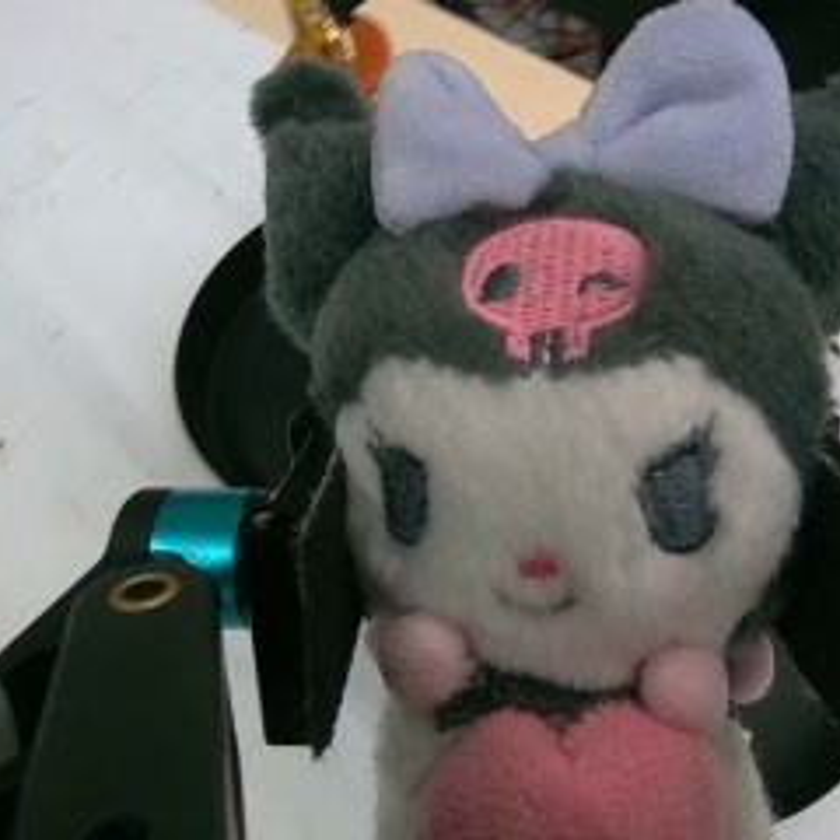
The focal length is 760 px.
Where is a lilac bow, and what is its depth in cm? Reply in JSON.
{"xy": [680, 131], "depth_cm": 6.9}
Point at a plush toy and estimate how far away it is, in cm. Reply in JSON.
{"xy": [561, 302], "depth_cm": 6.6}
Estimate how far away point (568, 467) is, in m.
0.065
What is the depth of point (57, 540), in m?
0.308
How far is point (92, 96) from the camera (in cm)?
42.3
